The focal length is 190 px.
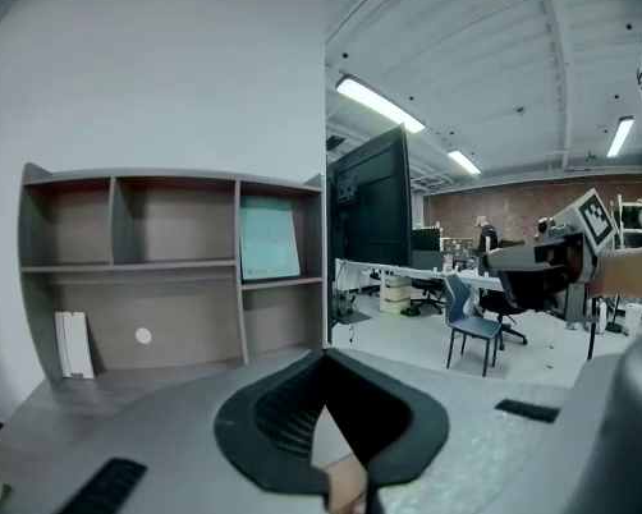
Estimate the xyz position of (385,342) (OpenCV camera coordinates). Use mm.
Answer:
(722, 947, 1984)

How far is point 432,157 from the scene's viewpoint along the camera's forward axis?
10.085 ft

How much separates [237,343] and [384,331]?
2036 millimetres

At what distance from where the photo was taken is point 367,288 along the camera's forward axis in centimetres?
403.5

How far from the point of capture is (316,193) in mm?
601

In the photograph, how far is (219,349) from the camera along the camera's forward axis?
564mm

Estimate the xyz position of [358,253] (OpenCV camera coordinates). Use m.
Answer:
(0.220, -0.019, 1.107)

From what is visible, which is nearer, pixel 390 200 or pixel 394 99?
pixel 390 200

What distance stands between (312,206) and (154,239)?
0.50 metres

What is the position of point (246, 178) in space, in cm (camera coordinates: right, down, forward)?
(-19.9, -21.2, 47.4)

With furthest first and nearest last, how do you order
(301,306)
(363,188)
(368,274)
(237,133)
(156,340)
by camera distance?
(368,274) > (363,188) > (301,306) > (237,133) > (156,340)

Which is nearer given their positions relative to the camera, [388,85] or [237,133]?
[237,133]

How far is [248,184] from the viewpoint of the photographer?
49.8cm

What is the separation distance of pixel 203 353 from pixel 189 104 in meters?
0.82

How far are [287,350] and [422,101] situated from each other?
288.7 cm

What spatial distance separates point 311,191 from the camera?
586 mm

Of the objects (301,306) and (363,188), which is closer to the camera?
(301,306)

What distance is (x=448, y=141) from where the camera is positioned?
256.9 cm

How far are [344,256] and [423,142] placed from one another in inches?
108.60

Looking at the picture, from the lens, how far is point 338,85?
1.28 metres

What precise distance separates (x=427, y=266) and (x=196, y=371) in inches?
93.31

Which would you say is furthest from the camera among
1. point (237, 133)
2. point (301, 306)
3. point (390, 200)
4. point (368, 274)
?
point (368, 274)

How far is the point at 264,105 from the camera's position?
22.65 inches
